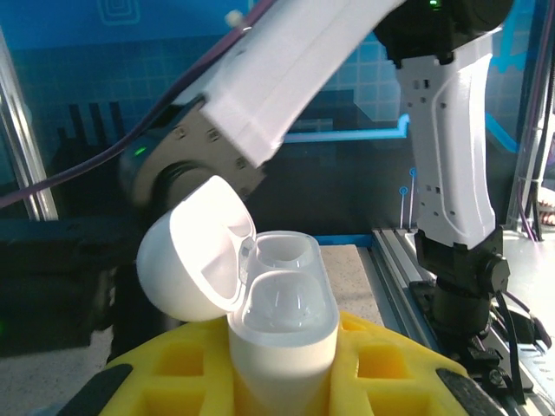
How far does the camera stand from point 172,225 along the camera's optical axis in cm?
6.1

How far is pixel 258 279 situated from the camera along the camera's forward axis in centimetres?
7.2

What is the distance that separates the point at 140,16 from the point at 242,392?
0.715 metres

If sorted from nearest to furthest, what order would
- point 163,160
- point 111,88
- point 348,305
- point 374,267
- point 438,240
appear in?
point 163,160 < point 438,240 < point 348,305 < point 374,267 < point 111,88

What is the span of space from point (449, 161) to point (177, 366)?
0.305m

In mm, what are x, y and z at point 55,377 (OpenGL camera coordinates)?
(-263, -201, -395)

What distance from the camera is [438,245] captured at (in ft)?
1.214

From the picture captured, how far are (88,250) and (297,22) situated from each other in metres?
0.170

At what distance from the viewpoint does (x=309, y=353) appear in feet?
0.184

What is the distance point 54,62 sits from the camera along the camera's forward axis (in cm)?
65.1

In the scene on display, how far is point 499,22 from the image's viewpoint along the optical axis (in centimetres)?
24.8

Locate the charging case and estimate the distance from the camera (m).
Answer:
(282, 303), 0.066 m

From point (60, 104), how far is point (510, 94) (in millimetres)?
875

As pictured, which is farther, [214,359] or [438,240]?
[438,240]

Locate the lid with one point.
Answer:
[195,261]

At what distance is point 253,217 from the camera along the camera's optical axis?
734mm

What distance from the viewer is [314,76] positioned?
0.678 feet

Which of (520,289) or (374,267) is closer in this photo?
(520,289)

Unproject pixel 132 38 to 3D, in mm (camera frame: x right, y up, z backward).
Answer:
(-272, 317, -627)
